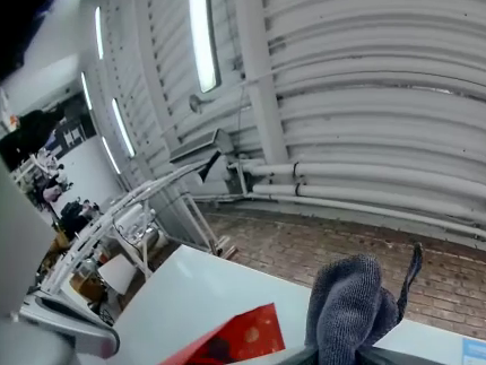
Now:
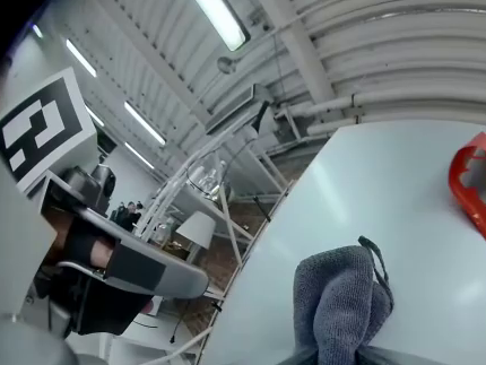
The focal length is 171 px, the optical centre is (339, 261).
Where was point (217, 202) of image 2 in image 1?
[139, 250]
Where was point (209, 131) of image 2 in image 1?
[172, 160]
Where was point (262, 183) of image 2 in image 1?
[194, 234]
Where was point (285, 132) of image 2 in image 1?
[236, 183]
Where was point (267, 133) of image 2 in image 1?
[218, 180]
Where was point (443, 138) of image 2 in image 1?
[219, 305]
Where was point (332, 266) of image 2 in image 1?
moved
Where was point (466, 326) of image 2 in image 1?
out of view
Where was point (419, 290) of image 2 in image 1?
out of view
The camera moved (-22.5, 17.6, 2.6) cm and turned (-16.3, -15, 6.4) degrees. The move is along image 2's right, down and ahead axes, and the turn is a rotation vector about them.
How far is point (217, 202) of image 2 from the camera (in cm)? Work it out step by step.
In image 1: (139, 250)
Lens distortion: too large to triangulate
Depth by eye ≈ 82.2 cm
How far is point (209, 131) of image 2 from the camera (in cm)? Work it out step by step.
In image 1: (172, 160)
Lens distortion: too large to triangulate
Depth by eye ≈ 161.8 cm
